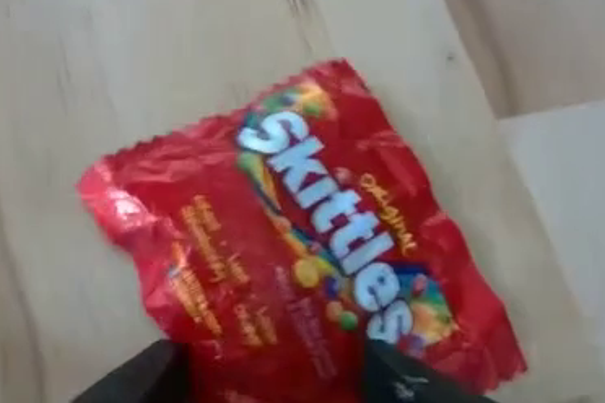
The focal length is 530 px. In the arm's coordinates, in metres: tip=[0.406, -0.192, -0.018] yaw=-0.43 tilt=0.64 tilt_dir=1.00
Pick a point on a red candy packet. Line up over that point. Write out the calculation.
Red candy packet: pixel (283, 229)
Going straight down, the gripper lands at: (276, 367)
Gap right in the image ≈ -0.001 m
Gap up in the image ≈ 0.022 m
Image right, in the arm's axes = (cos(yaw), sin(yaw)) = (cos(-0.43), sin(-0.43)) = (0.909, -0.417)
Image up, in the arm's axes = (-sin(yaw), cos(yaw)) = (0.417, 0.909)
Move = gap right × image right + gap up × image up = -0.001 × (0.909, -0.417) + 0.022 × (0.417, 0.909) = (0.008, 0.020) m
New position = tip + move = (0.406, -0.192) + (0.008, 0.020) = (0.414, -0.172) m
Distance to move = √(0.008² + 0.020²) = 0.022 m
Lined up to begin with (within 0.02 m)? 0.022 ≥ 0.02, so no
